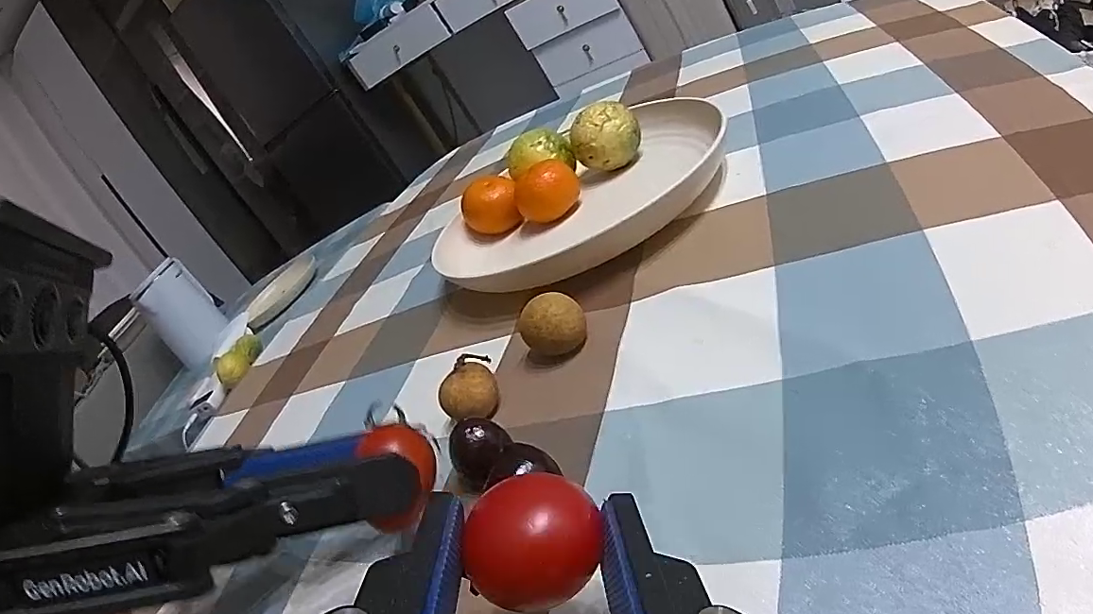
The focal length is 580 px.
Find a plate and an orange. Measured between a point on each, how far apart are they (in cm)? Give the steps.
Plate: at (546, 262), depth ~ 27.8 cm
Orange: at (546, 189), depth ~ 34.8 cm
Gap across the image ~ 6.0 cm
Depth gap = 34.8 - 27.8 = 7.0 cm
Straight-line distance = sqrt(gap across the image**2 + depth gap**2) = sqrt(6.0**2 + 7.0**2) = 9.2 cm
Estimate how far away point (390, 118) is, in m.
2.255
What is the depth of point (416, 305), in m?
0.391
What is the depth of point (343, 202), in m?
2.509
